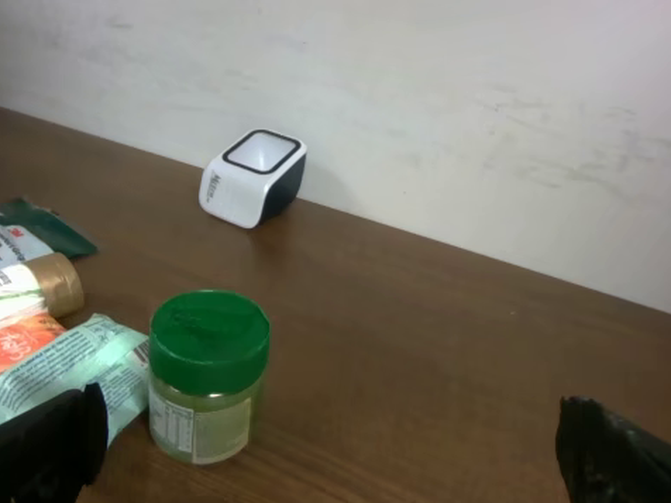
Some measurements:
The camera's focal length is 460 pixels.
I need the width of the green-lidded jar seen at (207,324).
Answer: ~5.8 centimeters
